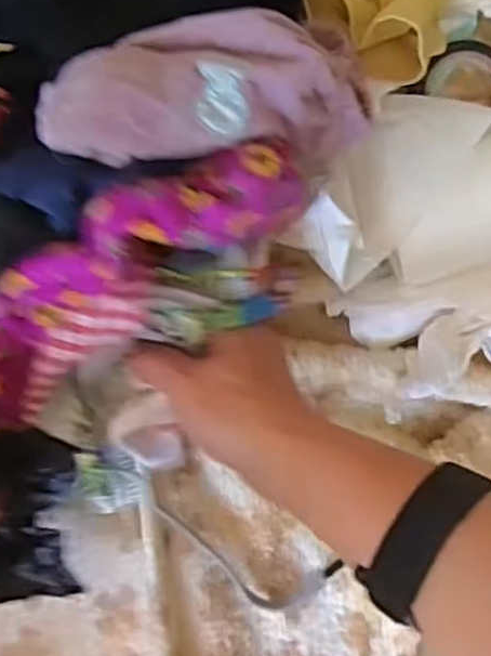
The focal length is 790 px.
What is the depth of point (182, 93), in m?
0.386
